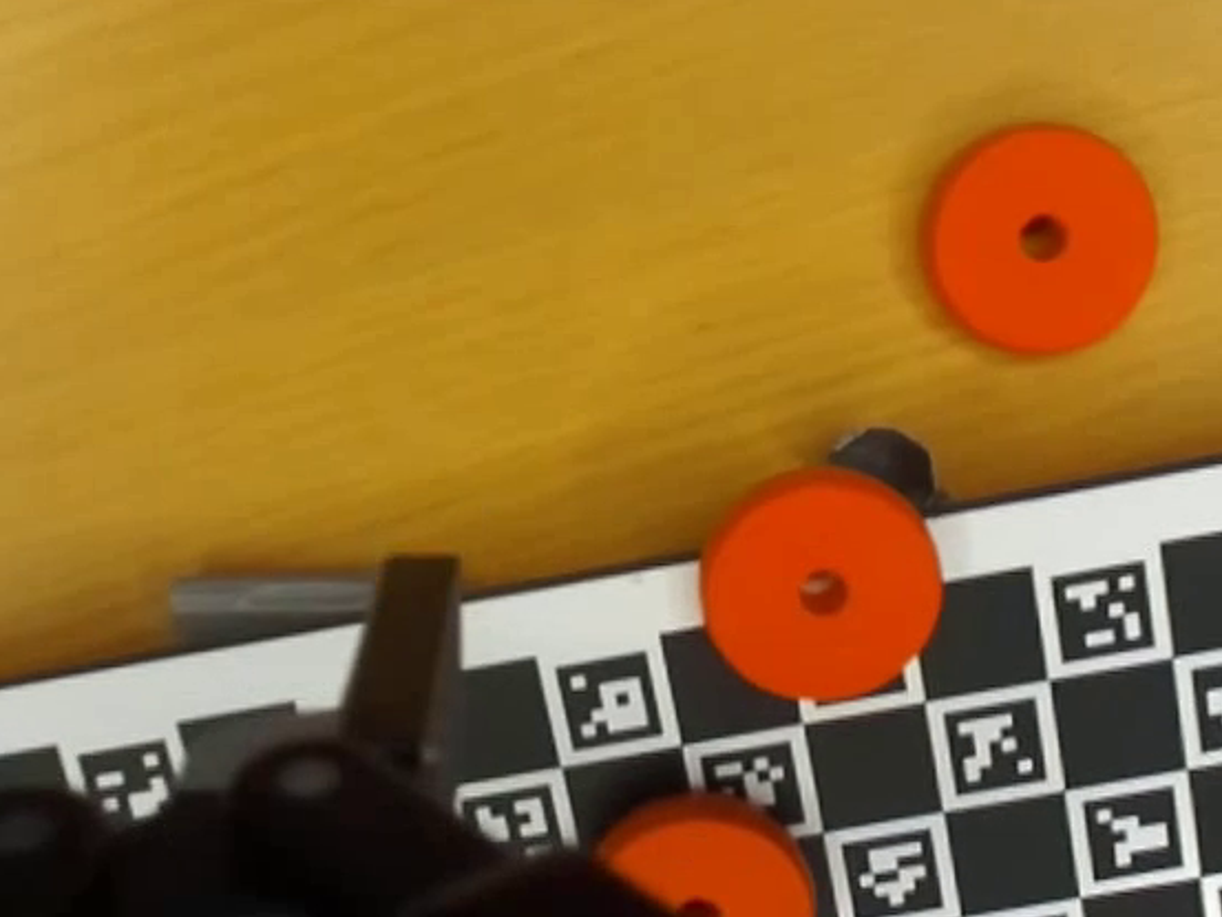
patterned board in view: Yes.
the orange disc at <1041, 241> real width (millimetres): 37
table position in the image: <169, 142>
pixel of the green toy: Not in frame.
